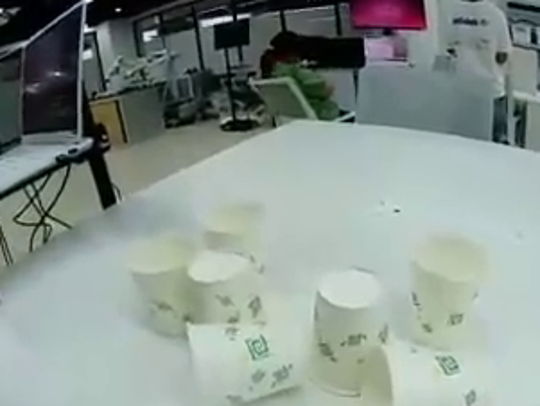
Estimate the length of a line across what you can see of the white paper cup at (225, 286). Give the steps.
Real span ≈ 5.7 cm
Endpoints: (192, 289), (258, 284)
Span in the image = √((258 − 192)² + (289 − 284)²) = 66 px
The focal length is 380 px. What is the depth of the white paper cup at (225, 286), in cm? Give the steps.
Distance = focal length × real span / span in the image = 380 × 5.7 / 66 = 32.8 cm
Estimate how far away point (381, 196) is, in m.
0.606
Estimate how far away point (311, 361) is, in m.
0.313
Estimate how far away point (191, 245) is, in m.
0.360
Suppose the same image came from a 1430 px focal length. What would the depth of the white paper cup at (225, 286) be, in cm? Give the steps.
Distance = focal length × real span / span in the image = 1430 × 5.7 / 66 = 123.5 cm
